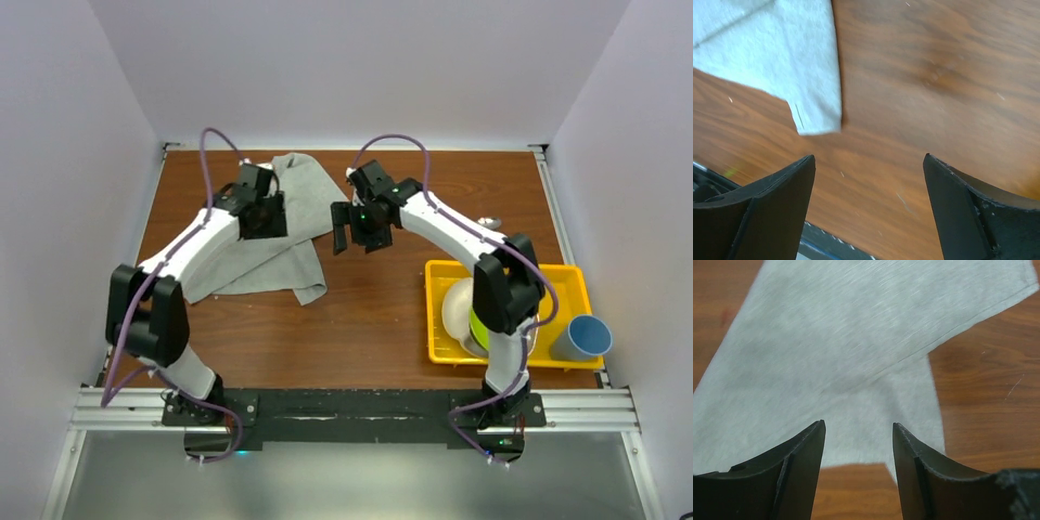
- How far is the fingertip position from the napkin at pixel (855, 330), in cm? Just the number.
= 12.4
